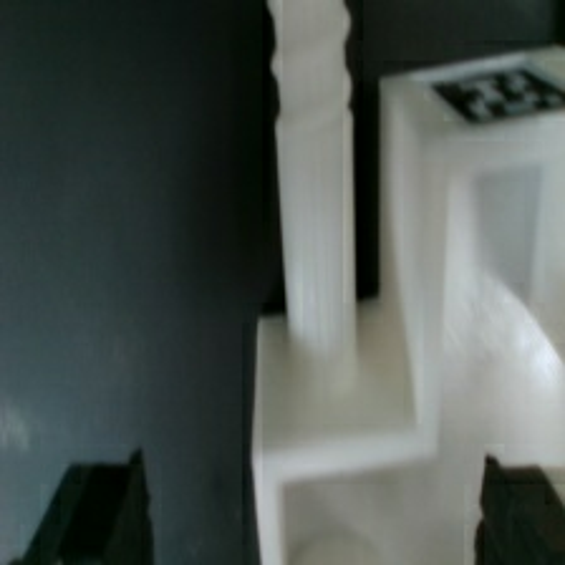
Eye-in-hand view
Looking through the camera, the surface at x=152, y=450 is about 11.0 centimeters away.
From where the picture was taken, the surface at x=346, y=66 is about 8.7 centimeters away.
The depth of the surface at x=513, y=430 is 10.9 centimeters.
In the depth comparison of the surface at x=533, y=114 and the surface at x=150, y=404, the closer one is the surface at x=533, y=114.
